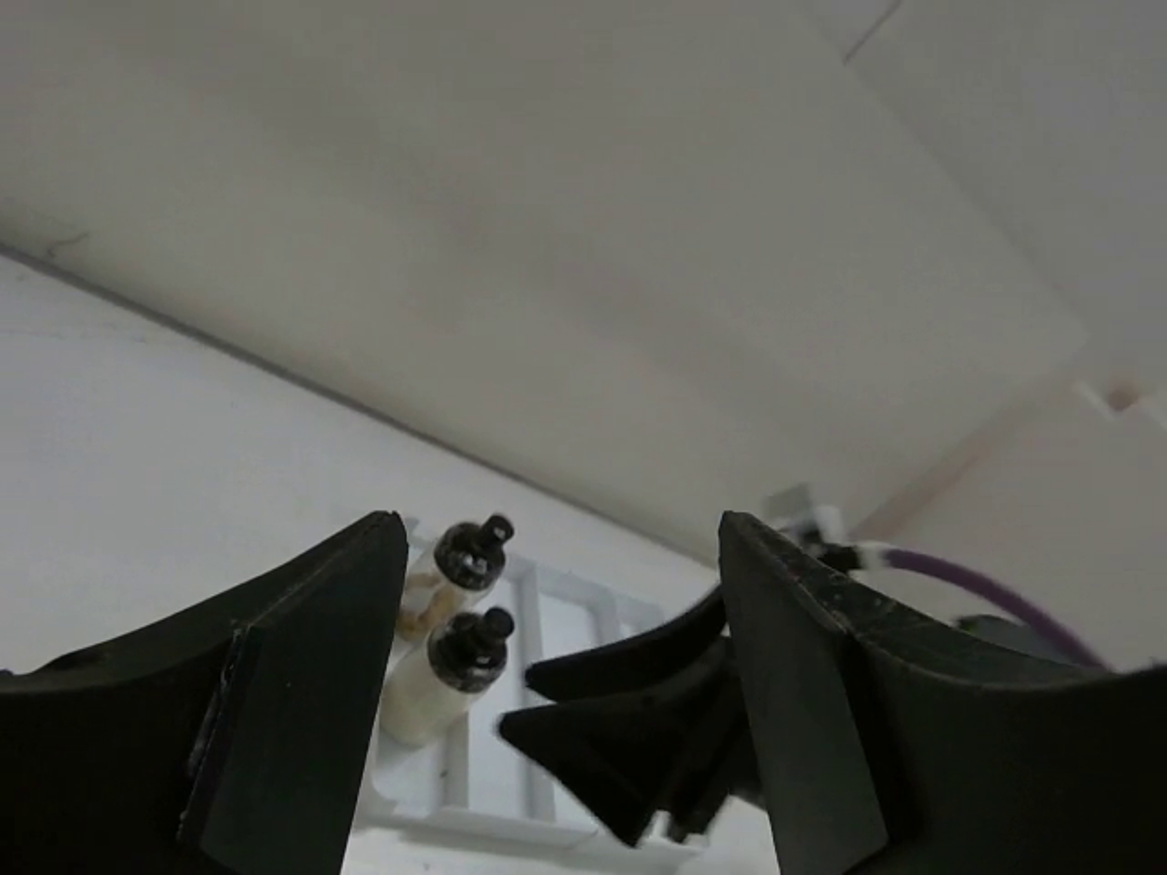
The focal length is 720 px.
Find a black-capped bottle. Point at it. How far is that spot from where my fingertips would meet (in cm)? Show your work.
Where the fingertips would meet: pixel (560, 525), depth ≈ 14.9 cm
Black-capped bottle: pixel (434, 684), depth ≈ 51.1 cm
Ahead = object depth − fingertip depth = 51.1 − 14.9 = 36.2 cm
Right of the fingertips ≈ -10.5 cm
Down from the fingertips ≈ 15.4 cm
Total distance = √(ahead² + right² + down²) = √(36.2² + (-10.5)² + 15.4²) = 40.7 cm
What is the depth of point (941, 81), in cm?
66.3
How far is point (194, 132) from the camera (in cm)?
59.4
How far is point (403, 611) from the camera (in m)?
0.612
